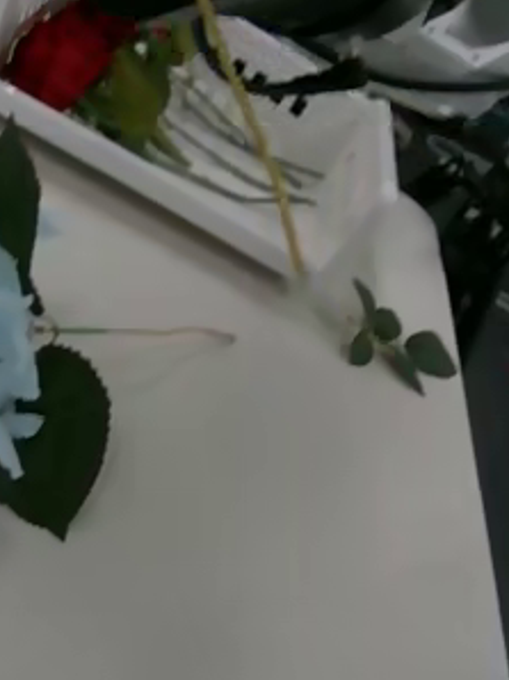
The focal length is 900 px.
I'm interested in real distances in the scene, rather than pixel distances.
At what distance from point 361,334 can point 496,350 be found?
2.250 metres

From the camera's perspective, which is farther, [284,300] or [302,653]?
[284,300]

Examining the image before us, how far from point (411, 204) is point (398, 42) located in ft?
2.446

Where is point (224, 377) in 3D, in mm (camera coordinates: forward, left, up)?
(661, 22, -29)

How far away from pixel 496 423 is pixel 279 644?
7.230 feet

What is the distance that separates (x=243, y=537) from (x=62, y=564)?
12.9 centimetres

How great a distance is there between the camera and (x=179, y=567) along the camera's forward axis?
498 millimetres

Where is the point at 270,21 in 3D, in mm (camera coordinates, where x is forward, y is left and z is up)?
(310, -5, 106)

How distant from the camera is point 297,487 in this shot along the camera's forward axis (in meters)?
0.609

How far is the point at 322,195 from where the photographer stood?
3.101 ft

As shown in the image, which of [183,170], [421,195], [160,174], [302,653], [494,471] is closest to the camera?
[302,653]

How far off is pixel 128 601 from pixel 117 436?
4.71 inches

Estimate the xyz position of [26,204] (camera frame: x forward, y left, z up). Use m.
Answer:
(0.457, 0.116, 0.069)

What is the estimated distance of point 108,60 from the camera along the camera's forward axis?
82.4 centimetres

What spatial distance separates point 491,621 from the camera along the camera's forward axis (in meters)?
0.616

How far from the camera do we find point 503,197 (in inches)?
43.21

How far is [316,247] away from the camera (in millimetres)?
842

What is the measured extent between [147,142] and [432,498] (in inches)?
16.69

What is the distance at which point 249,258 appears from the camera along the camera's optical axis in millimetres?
818

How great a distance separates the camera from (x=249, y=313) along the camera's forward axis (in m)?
0.747

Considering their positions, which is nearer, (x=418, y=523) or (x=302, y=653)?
(x=302, y=653)

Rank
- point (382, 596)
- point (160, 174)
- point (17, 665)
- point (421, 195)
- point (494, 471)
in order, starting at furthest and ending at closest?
point (494, 471) > point (421, 195) > point (160, 174) > point (382, 596) > point (17, 665)

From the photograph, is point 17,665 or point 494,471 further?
point 494,471
